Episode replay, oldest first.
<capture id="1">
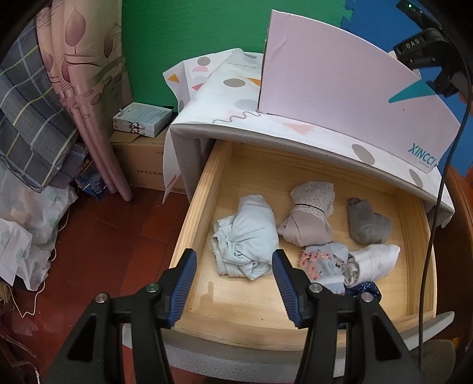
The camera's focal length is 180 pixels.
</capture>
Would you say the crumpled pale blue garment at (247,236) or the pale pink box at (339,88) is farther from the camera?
the crumpled pale blue garment
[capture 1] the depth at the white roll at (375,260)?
19.3 centimeters
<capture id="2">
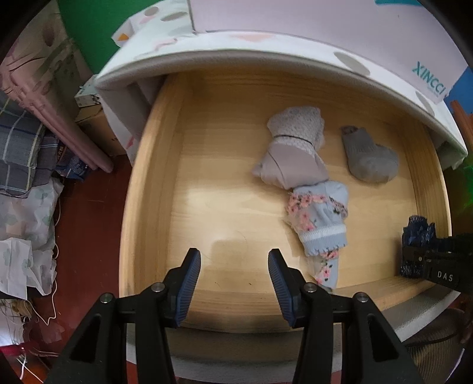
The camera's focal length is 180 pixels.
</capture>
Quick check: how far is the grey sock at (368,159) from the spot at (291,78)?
15.7 centimeters
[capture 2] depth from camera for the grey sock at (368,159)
18.5 centimeters
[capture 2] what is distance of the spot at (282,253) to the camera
19.7 centimeters
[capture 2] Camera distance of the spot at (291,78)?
21.0 centimeters
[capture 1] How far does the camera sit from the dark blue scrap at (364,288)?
18.6 centimeters
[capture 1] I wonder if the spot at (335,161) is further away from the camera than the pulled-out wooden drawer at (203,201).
no
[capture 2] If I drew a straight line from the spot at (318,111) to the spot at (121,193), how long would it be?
64.6 centimeters
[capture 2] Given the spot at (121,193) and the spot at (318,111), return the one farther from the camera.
the spot at (121,193)
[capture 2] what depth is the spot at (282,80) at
21.8 centimeters
